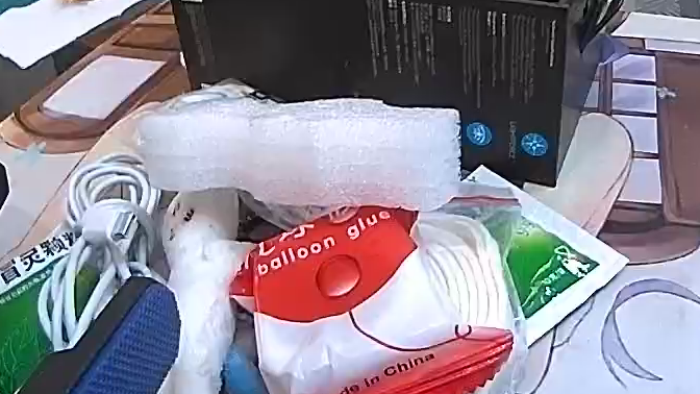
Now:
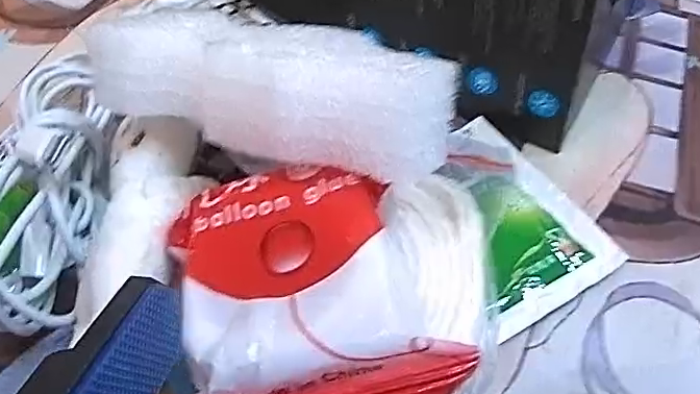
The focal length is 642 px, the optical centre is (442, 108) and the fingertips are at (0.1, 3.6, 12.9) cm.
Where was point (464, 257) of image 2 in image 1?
[486, 274]
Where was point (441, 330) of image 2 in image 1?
[478, 321]
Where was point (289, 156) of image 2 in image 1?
[330, 203]
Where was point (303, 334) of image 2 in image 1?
[364, 336]
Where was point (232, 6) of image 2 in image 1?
[249, 98]
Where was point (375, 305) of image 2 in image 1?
[421, 307]
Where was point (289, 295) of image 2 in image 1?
[346, 311]
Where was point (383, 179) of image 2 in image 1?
[412, 208]
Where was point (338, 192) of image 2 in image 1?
[375, 226]
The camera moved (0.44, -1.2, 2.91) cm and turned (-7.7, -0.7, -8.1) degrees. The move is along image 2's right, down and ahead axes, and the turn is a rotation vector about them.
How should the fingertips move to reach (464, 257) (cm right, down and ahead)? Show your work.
Match in image 1: (486, 274)
Lens distortion: small
Corrected for the turn = (486, 274) rotated by (7.7, 0.7, 8.1) degrees = (475, 190)
Parallax in y = 190 - 257 = -67 px
Pixels from centre = 190 - 108 = 82 px
Depth = (focal length * move down - pixels from centre * move ahead) / parallax = (642 * (-1.2) - 82 * 2.91) / (-67) = (-770.4 - 238.62) / (-67) = -1009.02 / (-67) = 15.1 cm
Right of the camera = (x - centre x) * depth / focal length = (464 - 442) * 15.1 / 642 = 0.5 cm
Down from the camera = (y - centre y) * depth / focal length = (257 - 108) * 15.1 / 642 = 3.5 cm
From the fingertips = (right, down, depth) - fingertips = (0.5, 3.5, 15.1) - (0.1, 3.6, 12.9) = (0.4, -0.1, 2.2) cm
Would the fingertips close on that exact spot? no
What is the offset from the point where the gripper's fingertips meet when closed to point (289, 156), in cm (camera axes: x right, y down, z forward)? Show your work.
Match in image 1: (330, 203)
Lens distortion: small
Corrected for the turn = (330, 203) rotated by (7.7, 0.7, 8.1) degrees = (333, 100)
Parallax in y = 100 - 156 = -56 px
Pixels from centre = 100 - 108 = -8 px
Depth = (focal length * move down - pixels from centre * move ahead) / parallax = (642 * (-1.2) - (-8) * 2.91) / (-56) = (-770.4 - (-23.28)) / (-56) = -747.12 / (-56) = 13.3 cm
Right of the camera = (x - centre x) * depth / focal length = (289 - 442) * 13.3 / 642 = -3.2 cm
Down from the camera = (y - centre y) * depth / focal length = (156 - 108) * 13.3 / 642 = 1.0 cm
From the fingertips = (right, down, depth) - fingertips = (-3.2, 1.0, 13.3) - (0.1, 3.6, 12.9) = (-3.3, -2.6, 0.4) cm
Would the fingertips close on that exact spot? no
